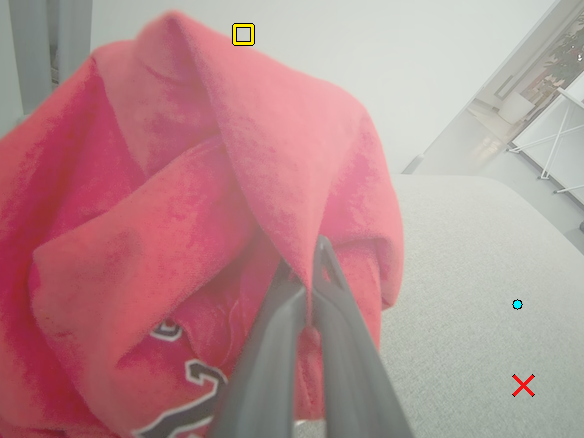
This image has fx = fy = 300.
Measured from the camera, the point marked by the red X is 28.0 centimeters away.
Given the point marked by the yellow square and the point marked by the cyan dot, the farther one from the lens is the point marked by the yellow square.
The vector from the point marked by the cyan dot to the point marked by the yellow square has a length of 55.3 centimeters.
